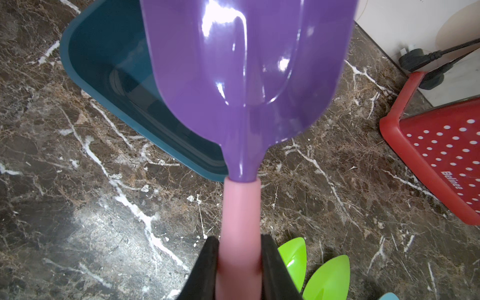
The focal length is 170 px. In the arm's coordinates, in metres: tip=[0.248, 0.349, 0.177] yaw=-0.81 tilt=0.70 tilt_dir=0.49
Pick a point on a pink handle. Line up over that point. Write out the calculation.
Pink handle: at (239, 269)
Going straight down, the gripper lands at: (240, 244)
Error right in the image ≈ -0.006 m
Error up in the image ≈ -0.003 m
Image right, in the arm's axes = (cos(yaw), sin(yaw)) = (cos(-0.81), sin(-0.81)) = (0.689, -0.724)
Image up, in the arm's axes = (-sin(yaw), cos(yaw)) = (0.724, 0.689)
Move = error right · image right + error up · image up = -0.006 · (0.689, -0.724) + (-0.003) · (0.724, 0.689) = (-0.006, 0.002) m
Target = tip + move = (0.248, 0.349) + (-0.006, 0.002) = (0.242, 0.351) m
Distance to move = √((-0.006)² + 0.002²) = 0.006 m
Already lined up (within 0.02 m)? 0.006 < 0.02, so yes
